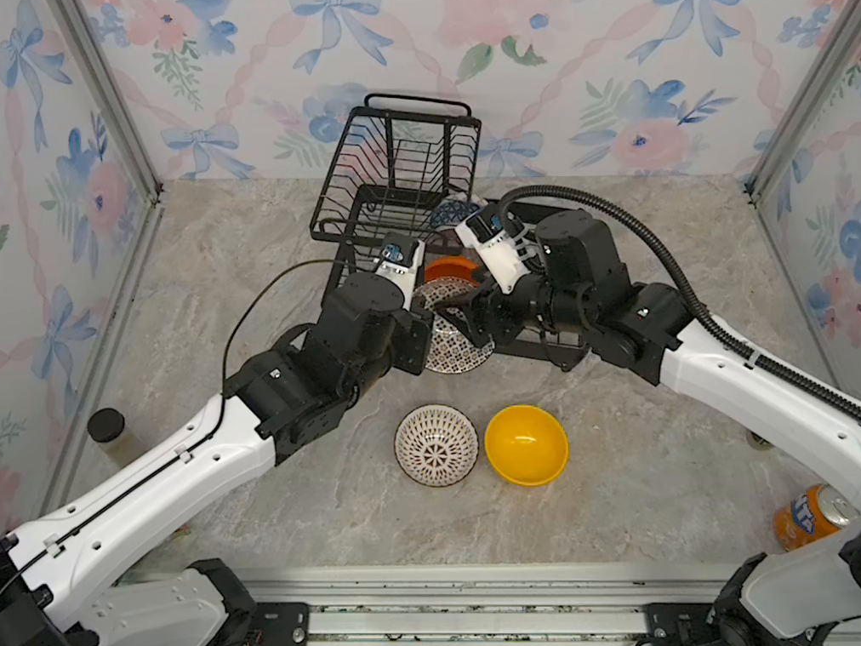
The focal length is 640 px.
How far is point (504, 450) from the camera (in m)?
0.875
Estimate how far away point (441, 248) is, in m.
0.818
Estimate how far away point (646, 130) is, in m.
1.177
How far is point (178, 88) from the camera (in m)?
1.096
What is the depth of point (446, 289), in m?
0.759
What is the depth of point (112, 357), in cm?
101.5
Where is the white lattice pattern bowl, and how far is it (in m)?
(438, 440), 0.897 m
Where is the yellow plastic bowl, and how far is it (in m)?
(526, 445), 0.867 m
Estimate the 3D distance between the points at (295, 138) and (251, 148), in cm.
9.1
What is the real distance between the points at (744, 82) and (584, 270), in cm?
72.3
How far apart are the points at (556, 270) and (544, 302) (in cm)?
6.1
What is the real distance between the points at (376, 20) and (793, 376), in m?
0.778
